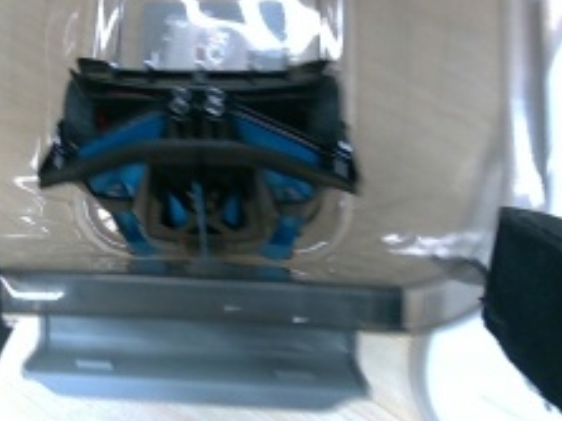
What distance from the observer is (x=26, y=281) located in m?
0.11

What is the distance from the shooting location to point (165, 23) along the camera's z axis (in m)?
0.26

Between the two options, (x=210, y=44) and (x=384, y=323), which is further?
(x=210, y=44)

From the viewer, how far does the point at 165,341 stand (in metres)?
0.14

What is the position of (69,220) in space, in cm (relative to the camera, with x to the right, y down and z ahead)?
(-10.1, 0.5, 24.9)

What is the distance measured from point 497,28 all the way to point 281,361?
0.21 meters

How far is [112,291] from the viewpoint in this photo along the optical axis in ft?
0.40

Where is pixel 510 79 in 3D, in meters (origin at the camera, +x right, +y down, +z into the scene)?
(0.107, -0.063, 0.278)

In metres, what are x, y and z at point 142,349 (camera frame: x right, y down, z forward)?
(-0.037, 0.037, 0.142)

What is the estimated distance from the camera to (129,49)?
0.26m

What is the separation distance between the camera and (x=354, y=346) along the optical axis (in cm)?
15.1

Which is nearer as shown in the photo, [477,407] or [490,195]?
[477,407]

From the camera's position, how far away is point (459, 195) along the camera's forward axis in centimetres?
26.8

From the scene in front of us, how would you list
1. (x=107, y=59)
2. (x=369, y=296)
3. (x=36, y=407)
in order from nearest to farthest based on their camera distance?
(x=369, y=296), (x=36, y=407), (x=107, y=59)

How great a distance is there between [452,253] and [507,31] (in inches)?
4.41

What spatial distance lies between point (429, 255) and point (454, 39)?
0.11 meters

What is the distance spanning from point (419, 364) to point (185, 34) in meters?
0.19

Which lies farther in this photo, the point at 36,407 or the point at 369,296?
the point at 36,407

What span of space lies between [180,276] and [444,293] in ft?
0.20

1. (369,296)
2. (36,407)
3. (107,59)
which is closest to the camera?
(369,296)

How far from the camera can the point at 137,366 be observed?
13.9 cm

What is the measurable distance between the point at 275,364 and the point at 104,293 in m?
0.05

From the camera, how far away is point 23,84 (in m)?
0.26
